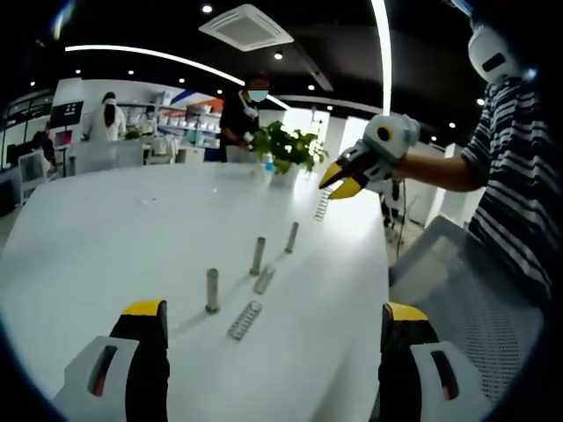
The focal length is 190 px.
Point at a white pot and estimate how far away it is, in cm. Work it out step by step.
Position in the image: (286, 180)
Endpoints: (274, 172), (296, 178)
Span in pixels = √((296 − 274)² + (178 − 172)²) = 23 px
Actual span ≈ 11.6 cm
Depth = focal length × actual span ÷ span in pixels = 190 × 11.6 ÷ 23 = 95.8 cm
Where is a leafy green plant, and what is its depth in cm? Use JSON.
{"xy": [297, 149], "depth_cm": 85.8}
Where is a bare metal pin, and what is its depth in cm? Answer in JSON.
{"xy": [255, 270], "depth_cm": 26.2}
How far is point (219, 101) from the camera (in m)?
4.39
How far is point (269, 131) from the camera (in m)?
0.90
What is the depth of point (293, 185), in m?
0.96
